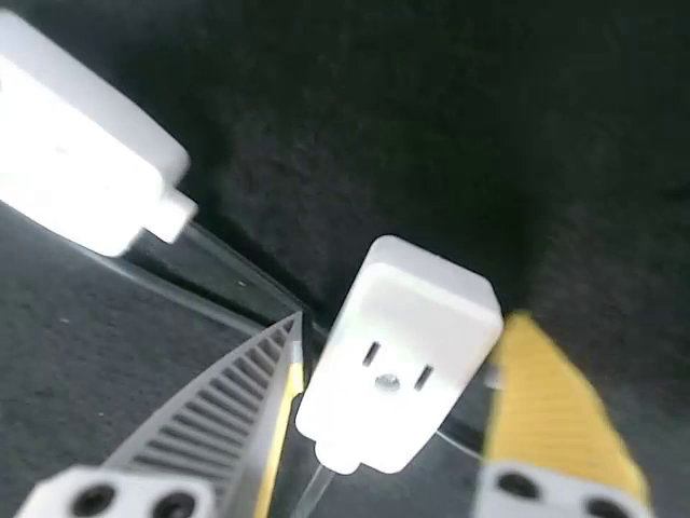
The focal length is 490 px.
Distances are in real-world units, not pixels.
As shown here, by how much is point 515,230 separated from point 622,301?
0.101 ft

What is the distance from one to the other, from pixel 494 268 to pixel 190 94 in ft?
0.272

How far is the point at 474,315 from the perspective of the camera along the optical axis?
0.096 m

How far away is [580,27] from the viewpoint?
9.4 cm

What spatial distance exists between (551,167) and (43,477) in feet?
0.679

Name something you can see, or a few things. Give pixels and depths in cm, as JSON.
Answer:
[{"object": "white socket", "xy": [399, 356], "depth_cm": 10.3}]

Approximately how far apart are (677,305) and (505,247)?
1.64 inches

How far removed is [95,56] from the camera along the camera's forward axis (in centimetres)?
11.5

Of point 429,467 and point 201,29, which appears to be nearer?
point 201,29

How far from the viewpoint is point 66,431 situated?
173 millimetres

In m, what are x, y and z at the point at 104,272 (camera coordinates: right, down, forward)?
(-0.069, 0.003, 0.141)

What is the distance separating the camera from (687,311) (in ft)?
0.371

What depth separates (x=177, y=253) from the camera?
0.133 meters

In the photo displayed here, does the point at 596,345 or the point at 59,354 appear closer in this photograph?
the point at 596,345

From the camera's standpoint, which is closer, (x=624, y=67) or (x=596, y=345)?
(x=624, y=67)

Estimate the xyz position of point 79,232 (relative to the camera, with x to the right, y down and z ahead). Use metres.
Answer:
(-0.060, -0.006, 0.111)

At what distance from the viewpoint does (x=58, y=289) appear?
0.481 feet

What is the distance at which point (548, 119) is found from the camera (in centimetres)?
10.2
